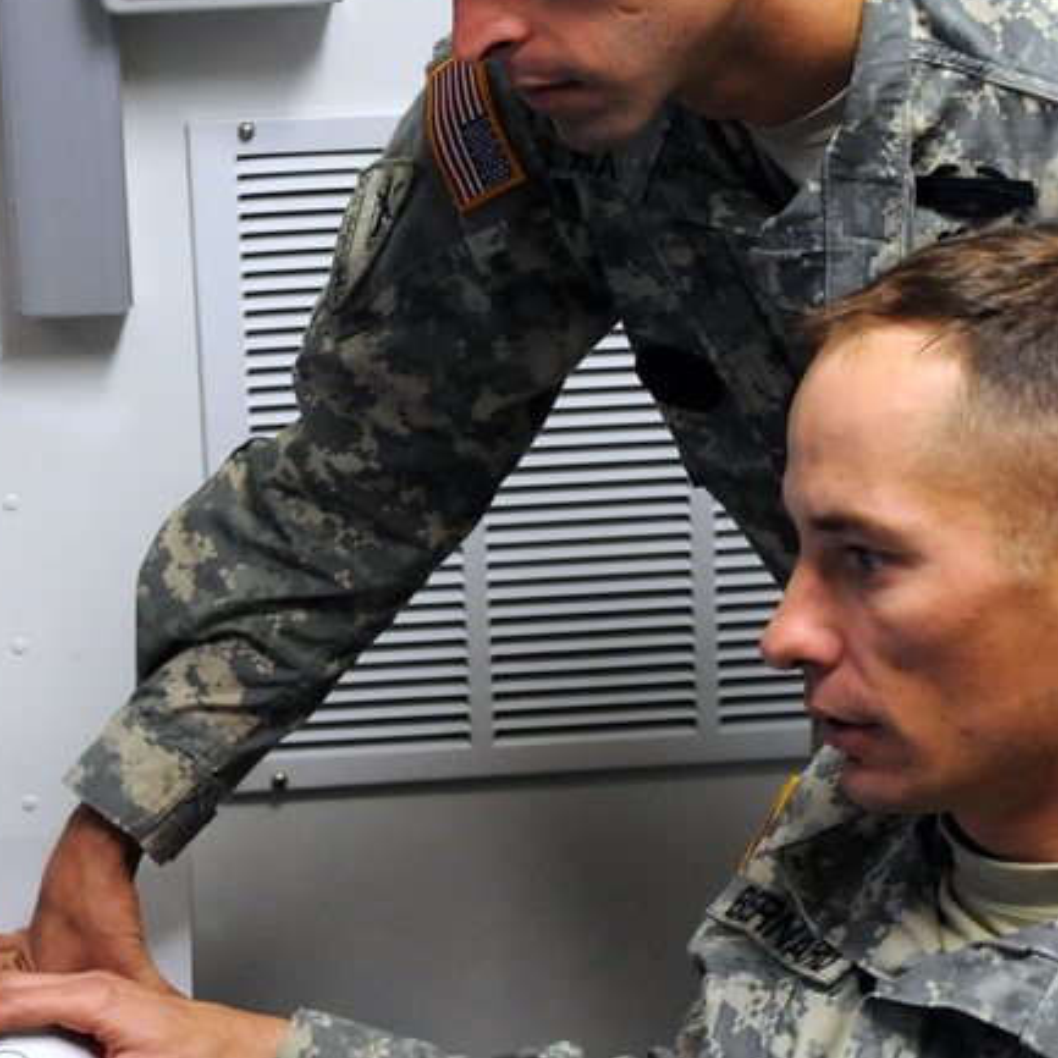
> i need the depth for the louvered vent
Approx. 2.54 m
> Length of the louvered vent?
Approx. 0.52 m
